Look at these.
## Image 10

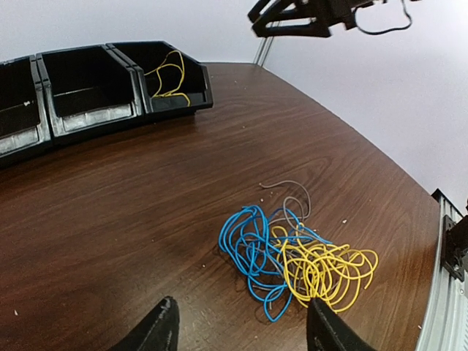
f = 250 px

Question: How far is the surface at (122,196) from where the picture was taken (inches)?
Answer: Approximately 9.2 inches

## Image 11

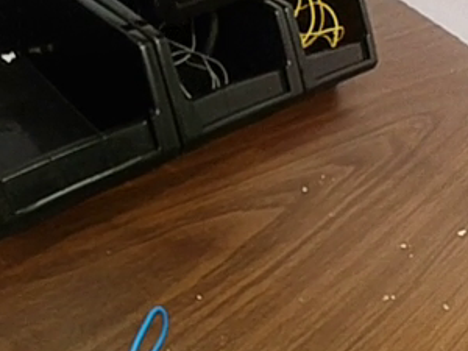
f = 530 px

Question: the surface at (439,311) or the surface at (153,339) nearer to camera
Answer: The surface at (153,339)

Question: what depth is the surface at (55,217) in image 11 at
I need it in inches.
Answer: Approximately 10.7 inches

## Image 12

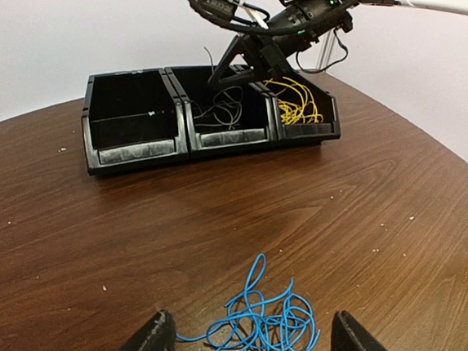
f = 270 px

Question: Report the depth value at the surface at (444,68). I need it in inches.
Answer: Approximately 20.2 inches

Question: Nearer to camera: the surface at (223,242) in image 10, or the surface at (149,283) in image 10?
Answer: The surface at (149,283) in image 10

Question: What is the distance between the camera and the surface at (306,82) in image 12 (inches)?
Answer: Approximately 17.6 inches

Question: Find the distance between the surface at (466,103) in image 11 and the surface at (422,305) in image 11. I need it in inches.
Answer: Approximately 11.9 inches

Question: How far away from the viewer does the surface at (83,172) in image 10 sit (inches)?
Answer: Approximately 9.4 inches

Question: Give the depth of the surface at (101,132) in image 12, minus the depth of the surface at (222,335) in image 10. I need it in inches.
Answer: 8.6 inches

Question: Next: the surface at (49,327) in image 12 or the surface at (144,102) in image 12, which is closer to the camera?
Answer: The surface at (49,327) in image 12

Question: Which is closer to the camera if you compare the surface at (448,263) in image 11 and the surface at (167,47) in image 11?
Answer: The surface at (167,47) in image 11

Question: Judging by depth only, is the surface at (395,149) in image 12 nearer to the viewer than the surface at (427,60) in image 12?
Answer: Yep

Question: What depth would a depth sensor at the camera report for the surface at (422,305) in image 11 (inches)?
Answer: Approximately 11.7 inches

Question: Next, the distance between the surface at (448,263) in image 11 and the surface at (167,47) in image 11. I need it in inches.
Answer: Approximately 9.0 inches

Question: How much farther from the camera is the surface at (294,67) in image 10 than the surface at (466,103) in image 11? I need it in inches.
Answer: 7.9 inches

